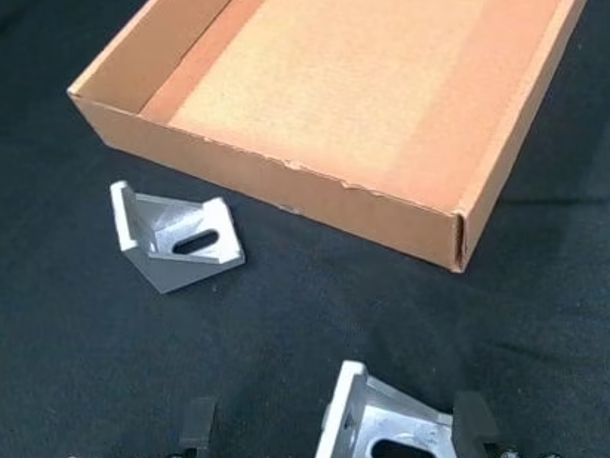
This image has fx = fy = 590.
The distance from the camera to the surface at 529,397 comes out to 0.21 m.
The depth at the surface at 344,98 is 0.29 m.
The depth at the surface at 25,337 is 0.25 m.
Relative to the camera, the surface at 379,266 sits at a depth of 0.24 m.
In this image, the depth of the surface at 49,68 is roughly 0.36 m.
The surface at 5,331 sits 0.26 m from the camera.
The real-world distance between the surface at 529,397 and the surface at 5,331 is approximately 0.22 m.
The depth at the surface at 168,314 is 0.25 m.
